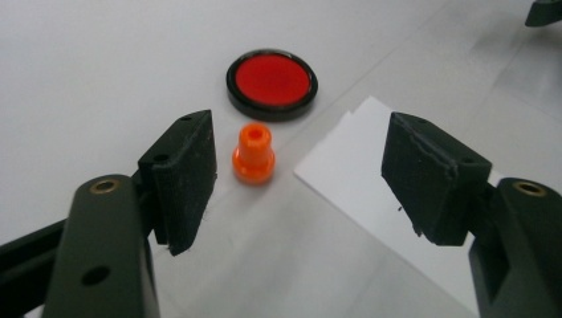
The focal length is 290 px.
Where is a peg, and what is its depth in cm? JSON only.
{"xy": [255, 154], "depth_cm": 15.9}
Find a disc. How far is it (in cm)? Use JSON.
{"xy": [272, 81], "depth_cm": 21.4}
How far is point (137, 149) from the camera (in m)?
0.181
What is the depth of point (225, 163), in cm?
18.3
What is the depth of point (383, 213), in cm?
17.7
